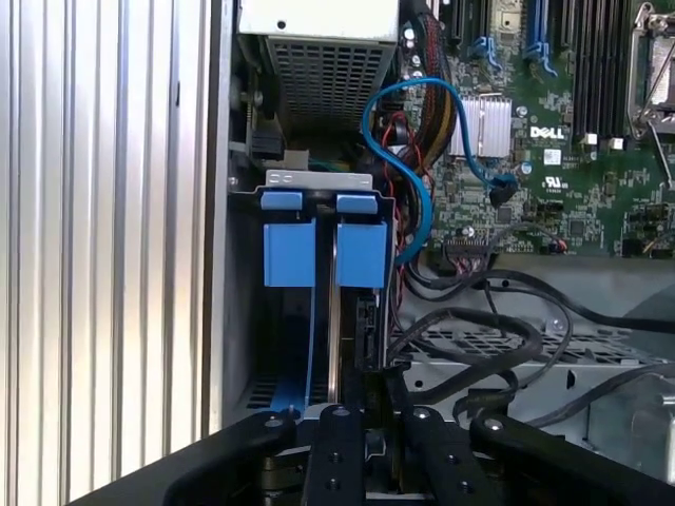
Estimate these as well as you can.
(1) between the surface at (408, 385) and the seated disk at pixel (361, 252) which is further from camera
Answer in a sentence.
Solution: Of the two, the surface at (408, 385) and the seated disk at pixel (361, 252), the farther is the surface at (408, 385).
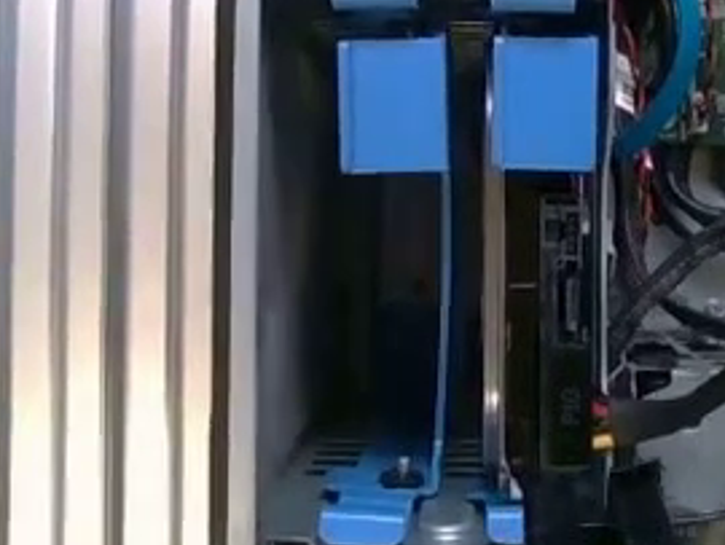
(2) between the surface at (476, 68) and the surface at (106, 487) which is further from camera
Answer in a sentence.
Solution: Of the two, the surface at (476, 68) and the surface at (106, 487), the farther is the surface at (106, 487).
